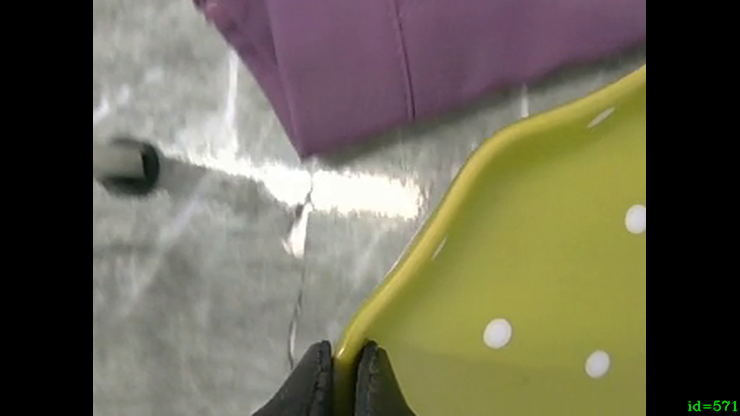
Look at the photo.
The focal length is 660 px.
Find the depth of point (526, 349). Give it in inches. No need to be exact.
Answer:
6 in
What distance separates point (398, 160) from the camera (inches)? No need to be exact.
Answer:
10 in
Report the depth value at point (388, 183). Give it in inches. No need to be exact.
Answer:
10 in
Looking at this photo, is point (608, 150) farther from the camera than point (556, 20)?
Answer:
no
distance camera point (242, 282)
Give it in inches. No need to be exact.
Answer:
10 in
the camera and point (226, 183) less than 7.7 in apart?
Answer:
no
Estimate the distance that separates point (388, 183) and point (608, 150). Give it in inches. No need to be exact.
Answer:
4 in
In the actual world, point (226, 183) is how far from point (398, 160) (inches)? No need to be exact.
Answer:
3 in
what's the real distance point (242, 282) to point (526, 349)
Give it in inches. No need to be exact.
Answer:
5 in
